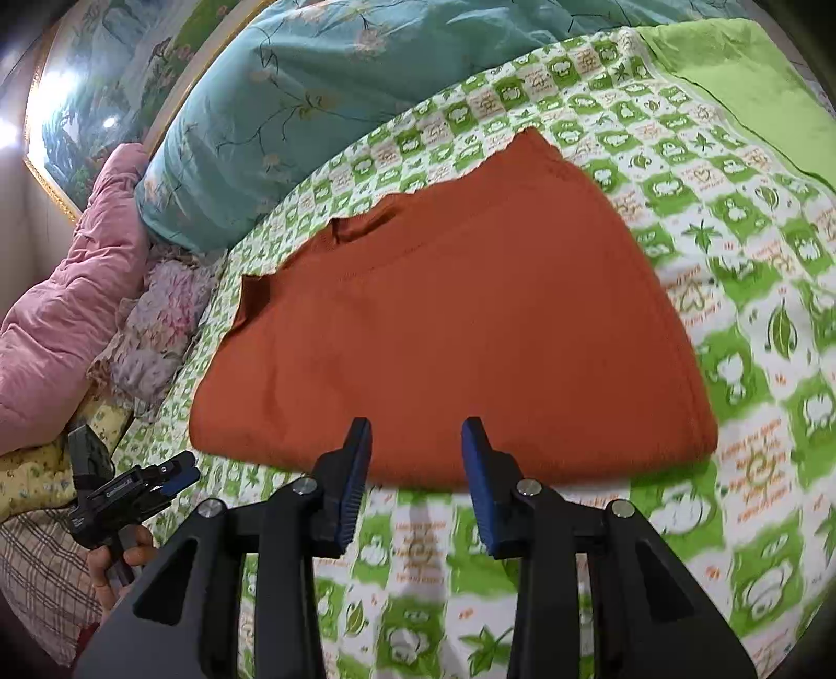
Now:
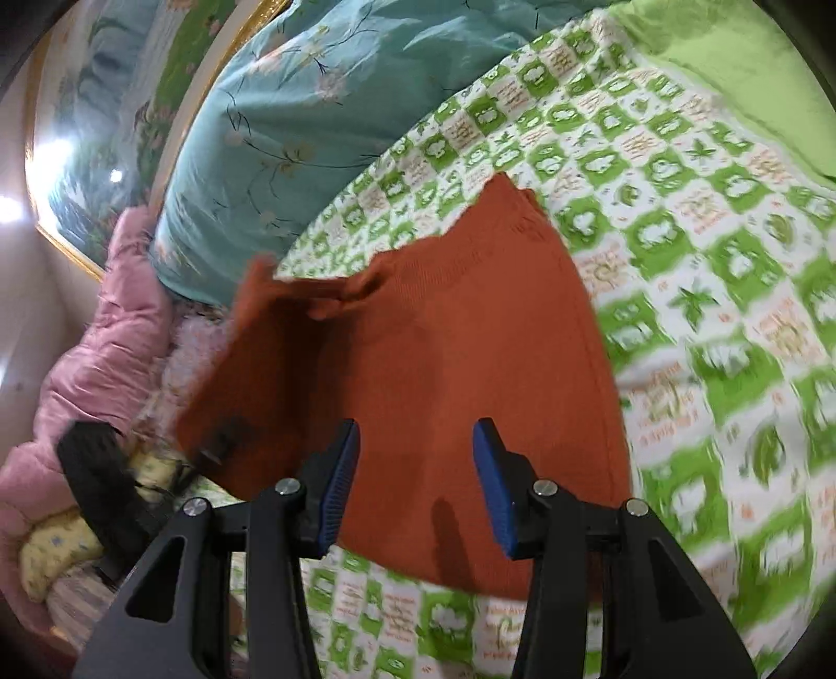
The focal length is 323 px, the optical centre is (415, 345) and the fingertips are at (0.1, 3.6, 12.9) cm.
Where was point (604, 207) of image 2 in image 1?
[620, 167]
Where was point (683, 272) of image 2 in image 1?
[690, 214]
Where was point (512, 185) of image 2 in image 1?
[539, 141]
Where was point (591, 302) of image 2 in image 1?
[623, 223]
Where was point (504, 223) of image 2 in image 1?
[533, 166]
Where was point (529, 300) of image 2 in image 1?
[559, 221]
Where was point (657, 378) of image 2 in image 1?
[683, 279]
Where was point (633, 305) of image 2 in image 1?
[652, 232]
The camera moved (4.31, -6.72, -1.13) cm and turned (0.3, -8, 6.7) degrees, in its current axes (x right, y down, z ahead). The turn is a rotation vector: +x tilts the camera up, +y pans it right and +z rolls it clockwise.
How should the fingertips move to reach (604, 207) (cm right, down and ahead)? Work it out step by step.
In image 1: (620, 167)
Lens distortion: too large to triangulate
Depth by eye ≈ 18.2 cm
Right of the camera ≈ 13.2 cm
Down from the camera ≈ -9.6 cm
From the fingertips = (right, down, depth) − fingertips = (13.2, -9.6, 18.2) − (0.1, 3.6, 12.9) = (13.1, -13.2, 5.3) cm
Would closing now pinch that exact spot? no
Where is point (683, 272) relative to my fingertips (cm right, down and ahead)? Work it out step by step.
In image 1: (690, 214)
Lens distortion: too large to triangulate
Depth by eye ≈ 12.5 cm
Right of the camera ≈ 14.4 cm
Down from the camera ≈ -3.9 cm
From the fingertips = (right, down, depth) − fingertips = (14.4, -3.9, 12.5) − (0.1, 3.6, 12.9) = (14.3, -7.5, -0.4) cm
Would closing now pinch that exact spot? no
